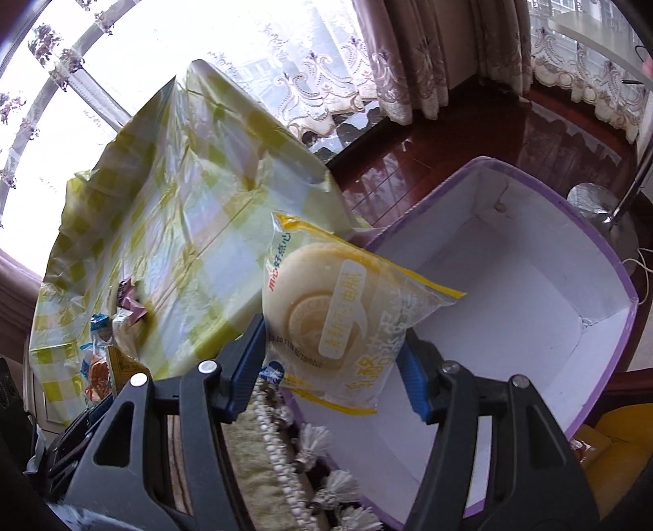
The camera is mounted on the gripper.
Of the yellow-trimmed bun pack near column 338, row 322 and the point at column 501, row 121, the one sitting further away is the point at column 501, row 121.
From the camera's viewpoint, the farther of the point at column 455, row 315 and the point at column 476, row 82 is the point at column 476, row 82.
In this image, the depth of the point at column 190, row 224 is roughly 0.316 m.
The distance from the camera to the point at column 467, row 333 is 0.252 m.
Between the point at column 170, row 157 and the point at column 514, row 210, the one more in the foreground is the point at column 514, row 210.
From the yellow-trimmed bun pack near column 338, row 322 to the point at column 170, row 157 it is 0.538 m.
